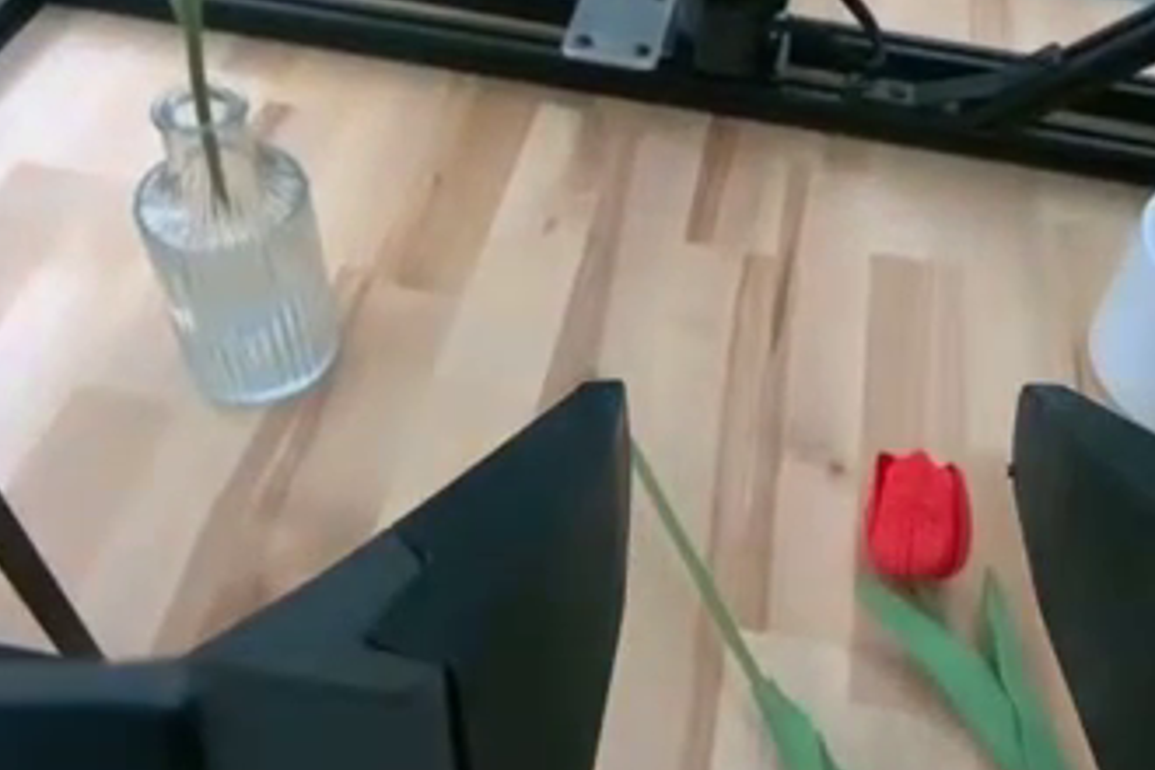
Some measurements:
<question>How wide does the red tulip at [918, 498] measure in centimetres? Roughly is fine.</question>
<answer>about 4cm</answer>
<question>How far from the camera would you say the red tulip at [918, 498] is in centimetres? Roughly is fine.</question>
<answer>about 42cm</answer>
